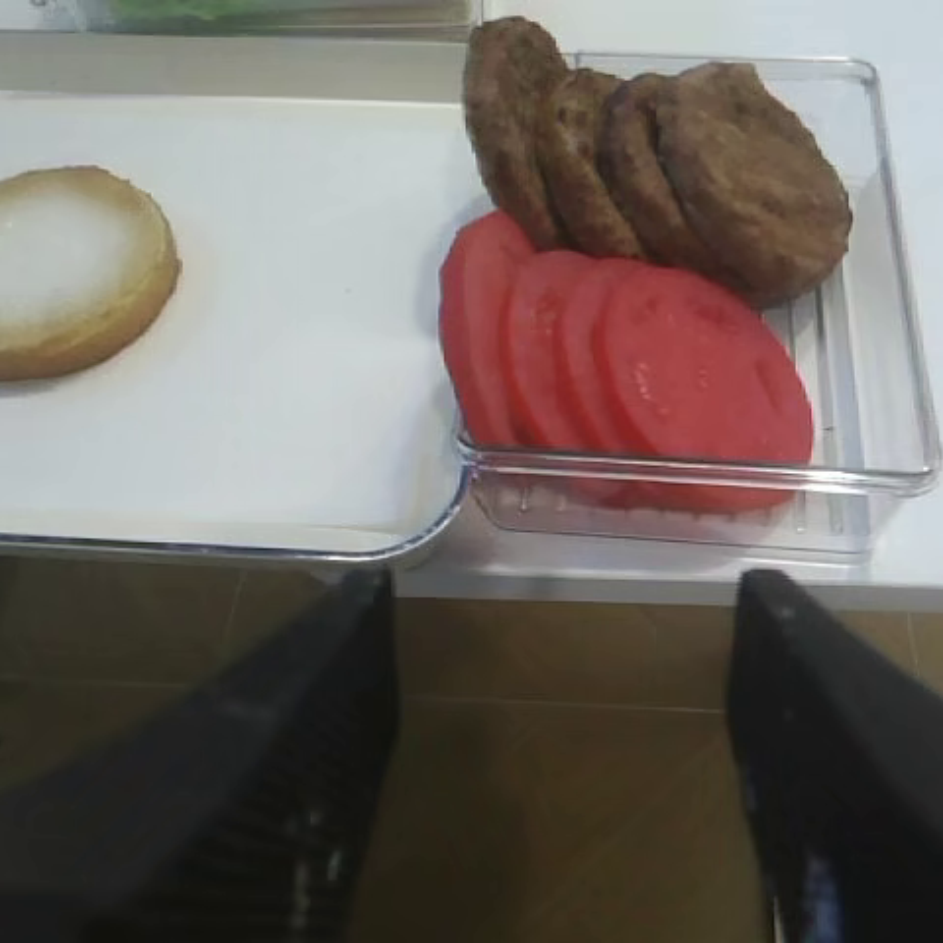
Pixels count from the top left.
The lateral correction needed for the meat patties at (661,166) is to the right.
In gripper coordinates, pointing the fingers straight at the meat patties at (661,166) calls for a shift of 32 mm right and 37 mm up.
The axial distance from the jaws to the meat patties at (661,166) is 217 mm.
